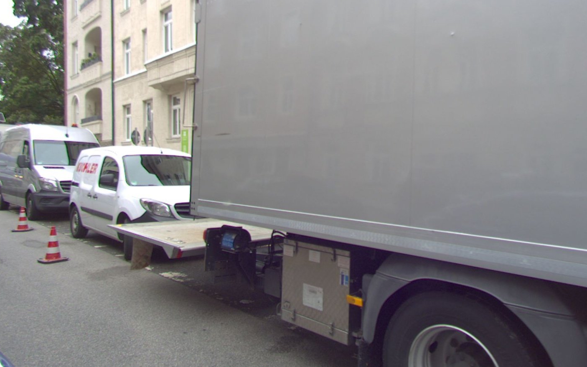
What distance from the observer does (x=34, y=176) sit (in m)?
11.0

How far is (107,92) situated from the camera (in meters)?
25.9

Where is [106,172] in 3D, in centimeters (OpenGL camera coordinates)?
(-321, 21, -758)

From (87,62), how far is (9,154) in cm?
1673

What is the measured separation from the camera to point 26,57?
42.3 m

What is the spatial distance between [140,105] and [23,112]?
25.3 metres

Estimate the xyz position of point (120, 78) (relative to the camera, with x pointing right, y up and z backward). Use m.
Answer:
(-9.69, 5.88, -24.29)

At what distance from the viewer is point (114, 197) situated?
6900 millimetres

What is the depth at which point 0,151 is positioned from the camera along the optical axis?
570 inches

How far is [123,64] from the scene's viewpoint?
24.2 m

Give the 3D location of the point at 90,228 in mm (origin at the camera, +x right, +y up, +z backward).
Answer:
(-3600, -743, -7901)

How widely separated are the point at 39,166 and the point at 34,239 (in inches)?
128

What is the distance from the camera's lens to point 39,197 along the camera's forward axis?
1083cm

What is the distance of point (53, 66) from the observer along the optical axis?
46.8 m

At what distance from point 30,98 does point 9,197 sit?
34593mm

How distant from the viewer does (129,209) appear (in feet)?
21.0

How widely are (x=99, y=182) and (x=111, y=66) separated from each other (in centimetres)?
2106
